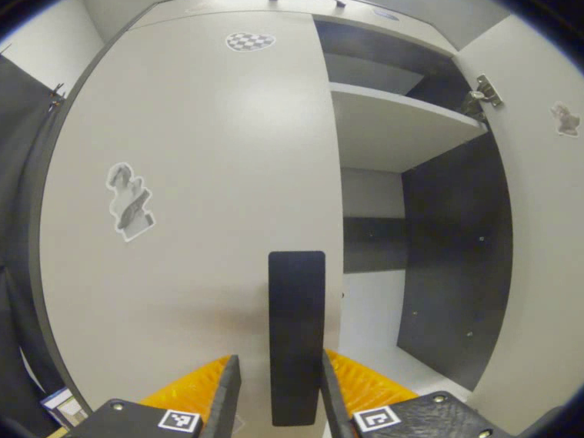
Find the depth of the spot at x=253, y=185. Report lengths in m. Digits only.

0.165

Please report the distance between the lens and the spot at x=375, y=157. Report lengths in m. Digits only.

0.375

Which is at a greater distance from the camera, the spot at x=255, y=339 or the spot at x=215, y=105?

spot at x=215, y=105

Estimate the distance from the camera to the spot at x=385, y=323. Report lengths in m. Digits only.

0.448

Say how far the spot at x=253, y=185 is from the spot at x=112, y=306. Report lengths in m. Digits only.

0.152

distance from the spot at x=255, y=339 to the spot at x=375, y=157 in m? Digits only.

0.347

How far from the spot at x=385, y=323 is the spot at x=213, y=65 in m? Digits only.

0.557

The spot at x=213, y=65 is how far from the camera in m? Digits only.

0.180

